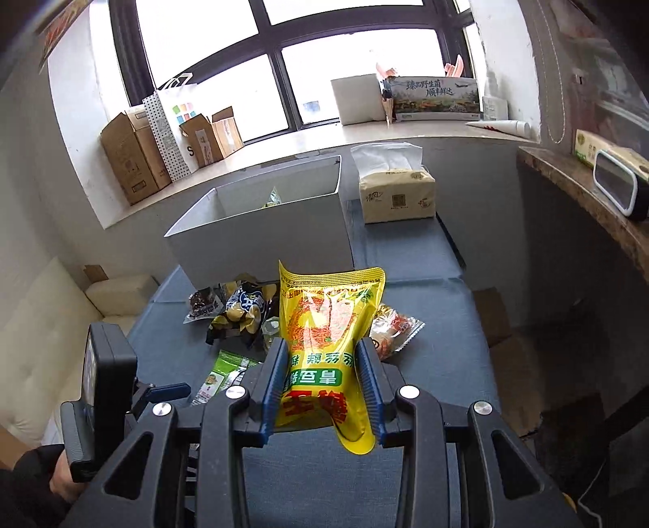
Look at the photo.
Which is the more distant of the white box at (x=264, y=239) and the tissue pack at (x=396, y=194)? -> The tissue pack is more distant.
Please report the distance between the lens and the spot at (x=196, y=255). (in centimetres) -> The spot at (x=196, y=255) sits about 36.1 centimetres away.
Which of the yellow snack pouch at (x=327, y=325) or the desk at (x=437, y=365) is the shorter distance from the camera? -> the yellow snack pouch
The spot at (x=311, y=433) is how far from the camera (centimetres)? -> Around 20.0 centimetres.
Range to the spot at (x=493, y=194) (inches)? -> 18.4 inches from the camera.
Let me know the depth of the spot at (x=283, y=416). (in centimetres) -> Estimated at 9.8 centimetres.
